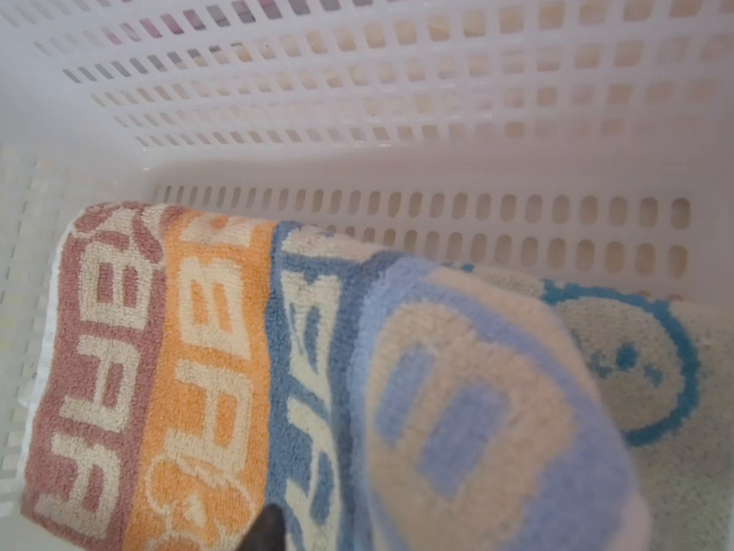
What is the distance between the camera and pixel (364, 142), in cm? 18.3 cm
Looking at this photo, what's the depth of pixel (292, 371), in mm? 148 mm
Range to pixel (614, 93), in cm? 13.4 cm
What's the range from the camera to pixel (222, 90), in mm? 178 mm
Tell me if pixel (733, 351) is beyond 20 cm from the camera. no
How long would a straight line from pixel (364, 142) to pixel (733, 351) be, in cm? 13.9 cm
